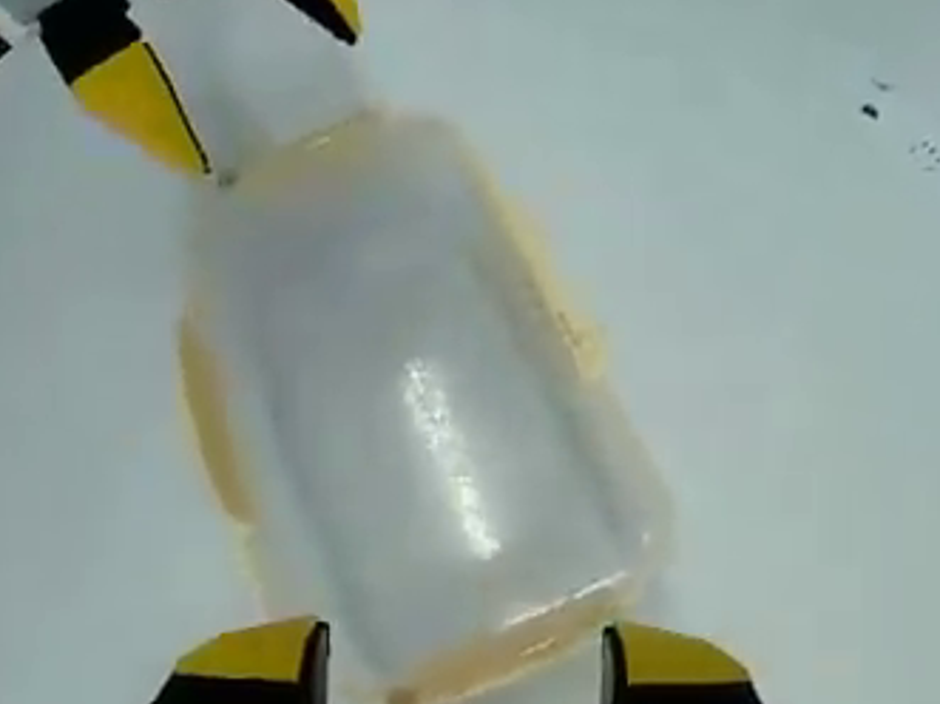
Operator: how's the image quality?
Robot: a bit soft and blurry
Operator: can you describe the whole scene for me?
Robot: a see-through, rounded rectangular container lies at a tilt on a plain pale surface. two yellow and black gripper fingers poke in at the bottom edge, and more yellow and black tips show at the top left. there are a few small dark marks on the surface at the upper right.
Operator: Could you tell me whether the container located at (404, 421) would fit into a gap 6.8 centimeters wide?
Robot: no
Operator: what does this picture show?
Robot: a translucent, rounded rectangular container with yellowish edges sits on a pale surface, with yellow and black gripper fingers around it.
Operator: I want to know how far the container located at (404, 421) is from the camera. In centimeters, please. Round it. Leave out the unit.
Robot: 23
